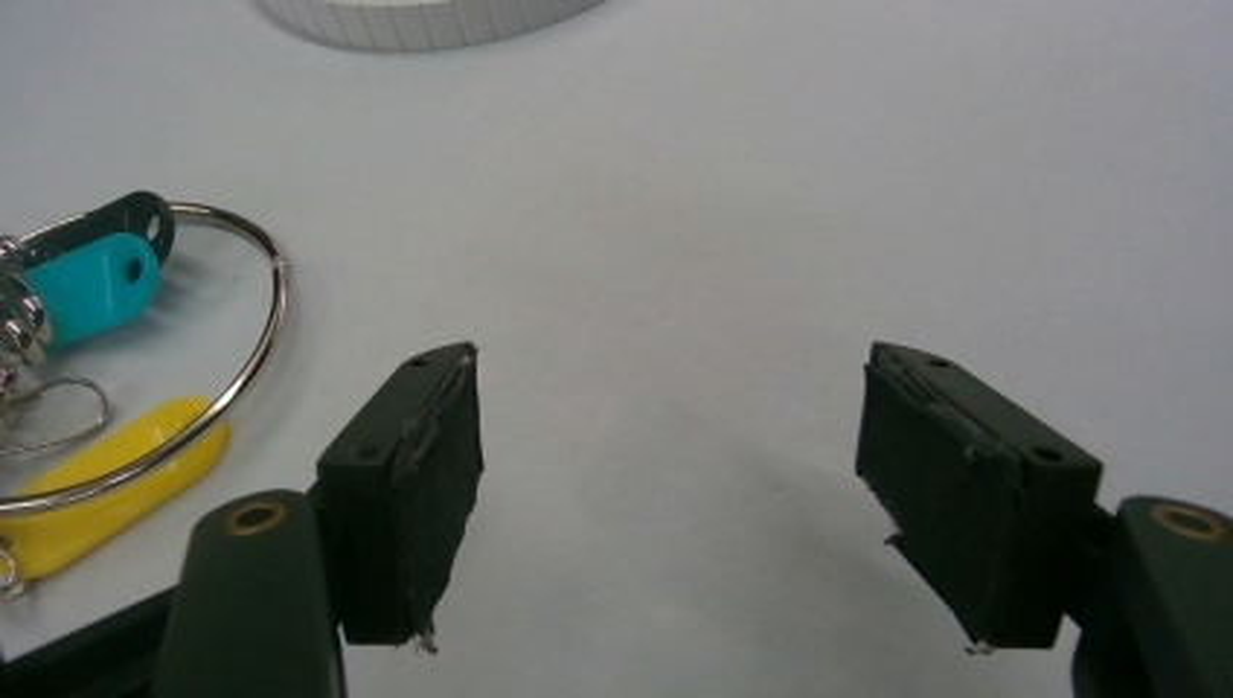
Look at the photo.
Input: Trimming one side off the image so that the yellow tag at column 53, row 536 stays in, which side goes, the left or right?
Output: right
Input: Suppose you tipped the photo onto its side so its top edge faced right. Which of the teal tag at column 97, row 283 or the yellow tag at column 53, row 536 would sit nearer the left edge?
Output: the yellow tag
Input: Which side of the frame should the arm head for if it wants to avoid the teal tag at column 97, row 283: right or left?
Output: right
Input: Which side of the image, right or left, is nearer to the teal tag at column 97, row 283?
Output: left
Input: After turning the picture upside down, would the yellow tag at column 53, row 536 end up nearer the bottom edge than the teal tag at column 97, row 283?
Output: no
